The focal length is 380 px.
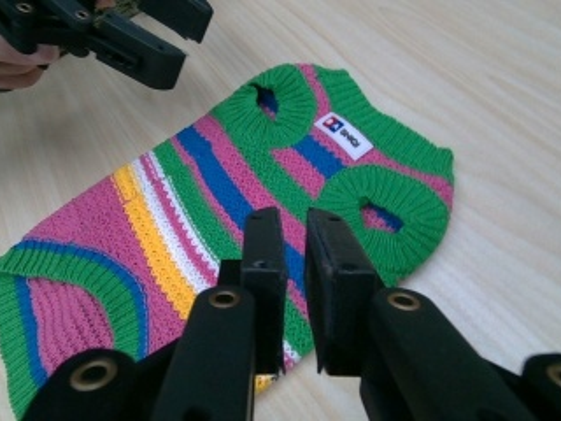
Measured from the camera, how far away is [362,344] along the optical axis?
0.246 ft

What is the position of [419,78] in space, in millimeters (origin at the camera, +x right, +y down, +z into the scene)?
(91, -87, 256)

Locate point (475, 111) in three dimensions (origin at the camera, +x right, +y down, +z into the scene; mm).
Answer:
(118, -60, 238)

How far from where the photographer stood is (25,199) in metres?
0.256

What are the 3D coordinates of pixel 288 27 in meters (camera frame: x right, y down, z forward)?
(0.006, -0.143, 0.297)

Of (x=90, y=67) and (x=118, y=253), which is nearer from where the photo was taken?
(x=118, y=253)

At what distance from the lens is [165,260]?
0.211 m

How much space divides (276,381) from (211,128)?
0.507 ft

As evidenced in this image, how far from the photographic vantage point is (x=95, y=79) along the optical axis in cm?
30.2

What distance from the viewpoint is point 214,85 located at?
279mm

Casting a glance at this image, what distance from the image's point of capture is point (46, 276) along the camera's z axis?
216 millimetres

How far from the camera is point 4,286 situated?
8.57 inches

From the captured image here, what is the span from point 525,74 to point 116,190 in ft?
0.873

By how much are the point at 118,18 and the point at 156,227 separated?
0.111m

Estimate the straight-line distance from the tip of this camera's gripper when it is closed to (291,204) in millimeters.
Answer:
104

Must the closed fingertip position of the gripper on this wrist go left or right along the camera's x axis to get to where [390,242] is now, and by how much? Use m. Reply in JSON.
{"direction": "right", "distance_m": 0.054}

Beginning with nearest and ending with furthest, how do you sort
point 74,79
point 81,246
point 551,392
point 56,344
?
point 551,392 → point 56,344 → point 81,246 → point 74,79

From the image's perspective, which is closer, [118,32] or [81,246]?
[118,32]

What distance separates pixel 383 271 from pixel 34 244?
0.205 metres

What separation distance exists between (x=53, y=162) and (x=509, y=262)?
29.5 cm

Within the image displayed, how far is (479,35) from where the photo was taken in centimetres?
26.6

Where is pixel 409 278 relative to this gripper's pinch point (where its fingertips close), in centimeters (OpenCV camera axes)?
(6.4, 2.8, 8.5)

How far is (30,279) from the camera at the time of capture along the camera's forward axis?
0.221 metres

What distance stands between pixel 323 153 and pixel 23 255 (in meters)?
0.192

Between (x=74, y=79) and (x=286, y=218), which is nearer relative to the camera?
(x=286, y=218)

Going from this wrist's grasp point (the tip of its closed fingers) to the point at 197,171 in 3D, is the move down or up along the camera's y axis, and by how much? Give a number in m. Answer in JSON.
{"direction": "up", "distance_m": 0.031}

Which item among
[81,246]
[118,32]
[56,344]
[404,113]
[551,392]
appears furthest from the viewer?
[404,113]
